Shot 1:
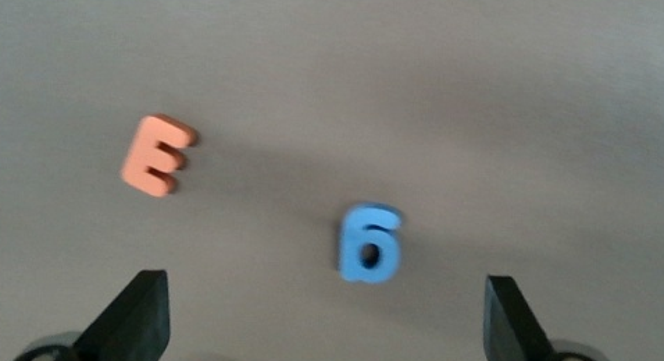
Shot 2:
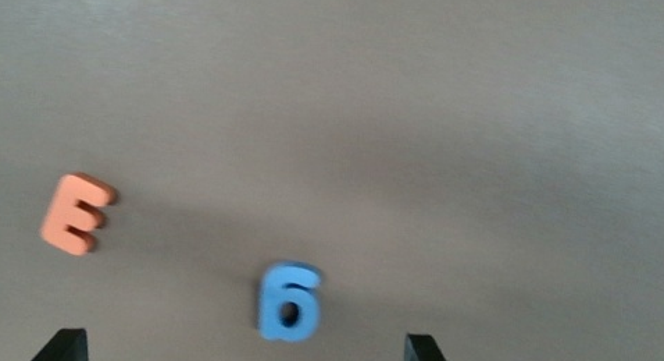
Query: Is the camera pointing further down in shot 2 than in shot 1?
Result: No.
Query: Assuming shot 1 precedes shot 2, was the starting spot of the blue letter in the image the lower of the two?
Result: No.
